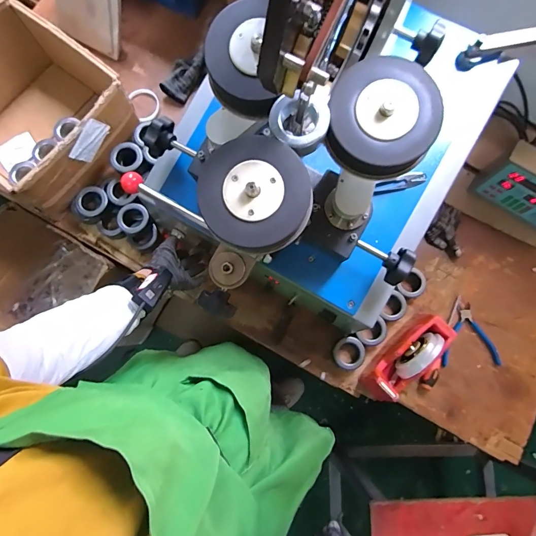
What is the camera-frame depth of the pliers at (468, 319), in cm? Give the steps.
Edge pixels: (457, 299), (500, 365)
Actual size across the line of sight ≈ 17.8 cm
Size in the image = sqrt((500 - 457)^2 + (365 - 299)^2) = 79 px
Focal length ≈ 350 px
Distance from the camera = focal length * actual size / size in the image = 350 * 17.8 / 79 = 78.9 cm
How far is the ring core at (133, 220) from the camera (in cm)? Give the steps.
Edge pixels: (116, 218), (149, 218)
Actual size across the line of sight ≈ 7.3 cm
Size in the image = 149 - 116 = 33 px
Distance from the camera = focal length * actual size / size in the image = 350 * 7.3 / 33 = 77.4 cm
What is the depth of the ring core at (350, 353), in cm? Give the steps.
Edge pixels: (348, 335), (348, 370)
Actual size across the line of sight ≈ 7.6 cm
Size in the image = 370 - 335 = 35 px
Distance from the camera = focal length * actual size / size in the image = 350 * 7.6 / 35 = 76.0 cm
